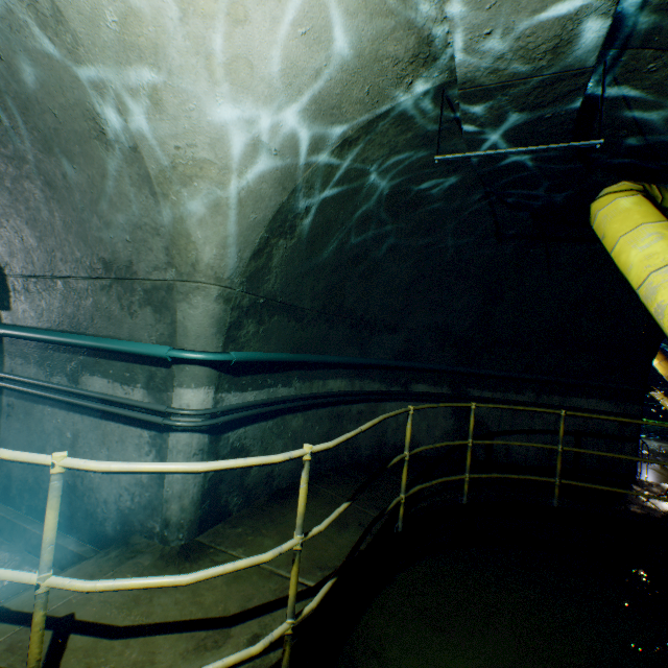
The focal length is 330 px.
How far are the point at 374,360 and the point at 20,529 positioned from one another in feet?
14.9

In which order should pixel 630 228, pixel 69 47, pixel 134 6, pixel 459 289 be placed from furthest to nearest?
pixel 459 289 > pixel 630 228 > pixel 69 47 > pixel 134 6

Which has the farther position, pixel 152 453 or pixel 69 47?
pixel 152 453

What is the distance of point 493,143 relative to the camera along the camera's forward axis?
2947mm

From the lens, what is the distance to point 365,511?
12.4ft

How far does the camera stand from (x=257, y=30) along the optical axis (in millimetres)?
1906

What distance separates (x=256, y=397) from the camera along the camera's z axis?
11.8ft

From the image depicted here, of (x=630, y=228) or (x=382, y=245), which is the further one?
(x=382, y=245)

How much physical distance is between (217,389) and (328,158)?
2.25 metres

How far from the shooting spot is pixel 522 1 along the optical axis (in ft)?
5.80

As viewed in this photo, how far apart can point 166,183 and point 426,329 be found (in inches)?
179

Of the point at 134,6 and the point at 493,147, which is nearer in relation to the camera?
the point at 134,6

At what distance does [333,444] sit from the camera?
6.82 feet

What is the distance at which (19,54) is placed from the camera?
7.23 ft

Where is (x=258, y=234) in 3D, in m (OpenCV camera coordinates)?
(-0.66, -0.87, 2.93)

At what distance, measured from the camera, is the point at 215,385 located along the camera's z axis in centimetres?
302

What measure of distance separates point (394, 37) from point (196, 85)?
127 cm

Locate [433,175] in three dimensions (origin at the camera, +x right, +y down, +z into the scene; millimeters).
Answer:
(1073, -1701, 3594)

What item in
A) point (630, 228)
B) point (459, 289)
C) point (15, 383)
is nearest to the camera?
point (630, 228)

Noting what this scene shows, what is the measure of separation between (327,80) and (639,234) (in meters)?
2.51

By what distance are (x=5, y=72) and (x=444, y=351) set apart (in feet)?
19.9

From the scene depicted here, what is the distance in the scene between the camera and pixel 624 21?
1.91 m

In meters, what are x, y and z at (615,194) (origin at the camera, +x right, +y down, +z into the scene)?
(2.46, -1.22, 2.92)
